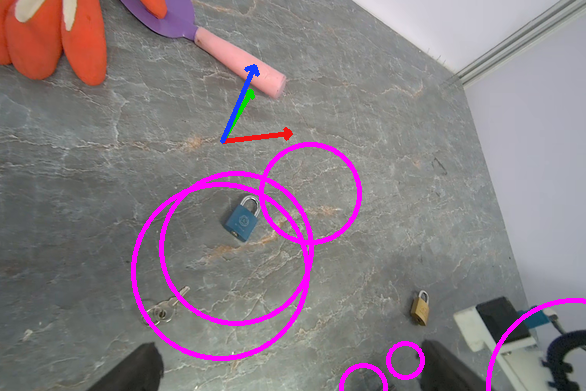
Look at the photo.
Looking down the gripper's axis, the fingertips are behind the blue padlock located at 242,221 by 15.3 cm.
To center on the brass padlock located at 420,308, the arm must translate right.
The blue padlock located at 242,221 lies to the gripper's left.
